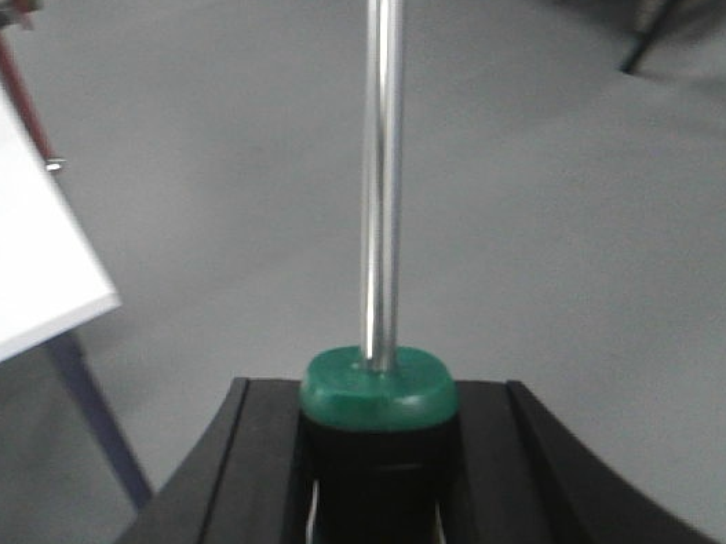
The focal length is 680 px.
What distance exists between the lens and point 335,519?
0.348 ft

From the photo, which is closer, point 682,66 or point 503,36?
point 682,66

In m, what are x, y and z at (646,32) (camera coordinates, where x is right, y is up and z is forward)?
(0.901, 0.763, 2.144)

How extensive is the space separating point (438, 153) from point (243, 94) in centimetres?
69.8

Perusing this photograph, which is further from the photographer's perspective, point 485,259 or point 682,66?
point 682,66

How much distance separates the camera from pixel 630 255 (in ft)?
5.602

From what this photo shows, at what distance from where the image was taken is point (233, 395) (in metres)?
0.106

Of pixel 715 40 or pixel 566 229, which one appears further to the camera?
pixel 715 40

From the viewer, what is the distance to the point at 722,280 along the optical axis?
1641 mm

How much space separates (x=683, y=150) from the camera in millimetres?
1973

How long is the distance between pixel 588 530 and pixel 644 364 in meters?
1.545

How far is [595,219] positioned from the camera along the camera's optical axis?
5.902 feet

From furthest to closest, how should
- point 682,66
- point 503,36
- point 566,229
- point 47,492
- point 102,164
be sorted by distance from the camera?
point 503,36, point 682,66, point 102,164, point 566,229, point 47,492

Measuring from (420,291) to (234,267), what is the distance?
47.0 cm

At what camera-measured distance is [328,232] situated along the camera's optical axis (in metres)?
1.801

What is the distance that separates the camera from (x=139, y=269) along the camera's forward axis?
1.726 m

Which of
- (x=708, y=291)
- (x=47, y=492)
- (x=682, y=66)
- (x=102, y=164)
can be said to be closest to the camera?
(x=47, y=492)

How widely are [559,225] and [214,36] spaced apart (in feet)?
4.828

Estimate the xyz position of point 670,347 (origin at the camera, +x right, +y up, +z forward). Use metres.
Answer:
(0.681, -0.168, 1.517)

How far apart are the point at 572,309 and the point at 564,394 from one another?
237mm

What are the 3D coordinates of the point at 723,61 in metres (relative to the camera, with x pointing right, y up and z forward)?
(1.221, 0.715, 2.284)

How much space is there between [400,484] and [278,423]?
2.0 centimetres

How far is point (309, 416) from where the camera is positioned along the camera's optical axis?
99 millimetres
